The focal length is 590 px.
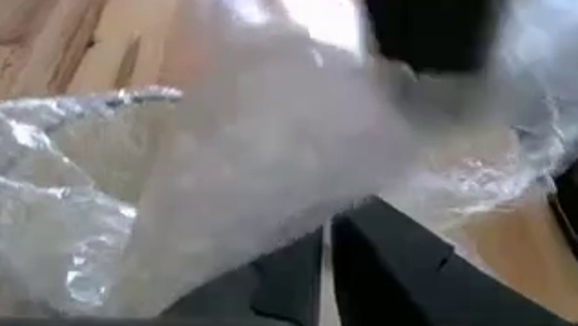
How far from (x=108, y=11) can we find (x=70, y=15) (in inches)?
1.11

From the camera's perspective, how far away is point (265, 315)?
62 millimetres

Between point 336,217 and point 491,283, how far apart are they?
27mm

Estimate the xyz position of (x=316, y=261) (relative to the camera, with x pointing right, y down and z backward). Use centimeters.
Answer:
(0.3, 1.2, -7.6)

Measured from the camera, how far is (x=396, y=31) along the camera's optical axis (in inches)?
3.04

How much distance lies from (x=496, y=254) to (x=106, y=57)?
267 mm

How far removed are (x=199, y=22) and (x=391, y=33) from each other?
38.3 centimetres

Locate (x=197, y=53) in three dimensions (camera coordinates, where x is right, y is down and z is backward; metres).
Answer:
(-0.064, -0.077, -0.410)

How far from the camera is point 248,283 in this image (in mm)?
69

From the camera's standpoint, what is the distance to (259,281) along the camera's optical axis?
6.9 centimetres

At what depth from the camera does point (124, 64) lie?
0.384 meters

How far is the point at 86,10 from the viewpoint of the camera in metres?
0.427

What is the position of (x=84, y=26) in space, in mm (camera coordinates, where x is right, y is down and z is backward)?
(-146, -97, -409)

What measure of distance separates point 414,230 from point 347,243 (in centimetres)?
1.1

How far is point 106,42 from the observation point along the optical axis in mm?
399

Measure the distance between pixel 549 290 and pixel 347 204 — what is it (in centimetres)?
24.3

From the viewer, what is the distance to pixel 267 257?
0.076m

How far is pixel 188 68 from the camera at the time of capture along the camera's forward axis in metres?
0.395
